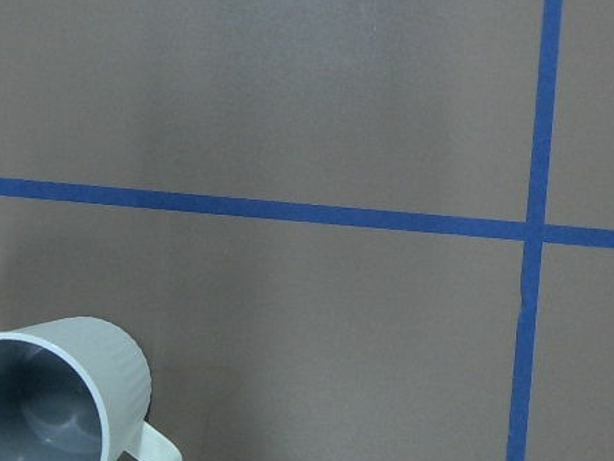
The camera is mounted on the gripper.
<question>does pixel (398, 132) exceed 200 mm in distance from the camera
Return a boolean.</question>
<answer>True</answer>
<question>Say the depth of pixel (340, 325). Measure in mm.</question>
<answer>355</answer>
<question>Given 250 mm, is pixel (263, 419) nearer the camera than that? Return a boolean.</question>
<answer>False</answer>
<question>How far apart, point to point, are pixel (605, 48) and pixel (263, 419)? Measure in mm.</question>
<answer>279</answer>
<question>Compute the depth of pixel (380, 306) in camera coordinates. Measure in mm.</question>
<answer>356</answer>
